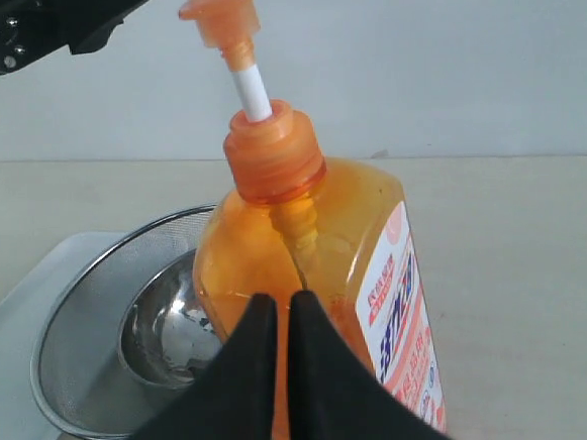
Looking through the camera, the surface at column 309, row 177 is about 17.5 centimeters away.
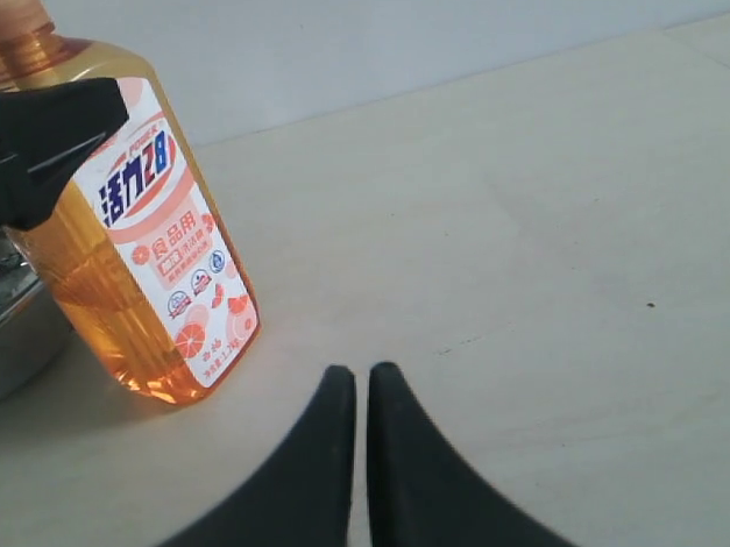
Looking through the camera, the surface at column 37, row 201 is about 24.0 centimeters away.
